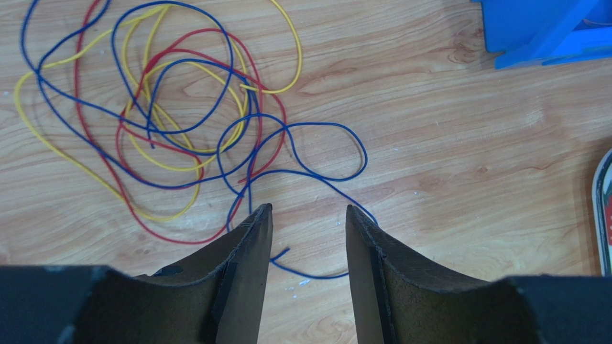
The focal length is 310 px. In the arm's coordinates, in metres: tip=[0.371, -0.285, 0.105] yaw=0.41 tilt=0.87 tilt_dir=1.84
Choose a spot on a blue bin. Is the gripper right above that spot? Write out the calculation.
Blue bin: pixel (547, 32)
Where the gripper would land: (290, 196)
Error right in the picture ≈ 0.150 m
Error up in the picture ≈ 0.106 m
Picture right, in the arm's axes = (cos(yaw), sin(yaw)) = (cos(0.41), sin(0.41)) = (0.917, 0.399)
Picture up, in the arm's axes = (-sin(yaw), cos(yaw)) = (-0.399, 0.917)
Move = error right · picture right + error up · picture up = 0.150 · (0.917, 0.399) + 0.106 · (-0.399, 0.917) = (0.095, 0.157) m
Target = tip + move = (0.371, -0.285) + (0.095, 0.157) = (0.466, -0.128) m
Distance to move = √(0.095² + 0.157²) = 0.184 m
Lined up (within 0.02 m)? 0.184 ≥ 0.02, so no
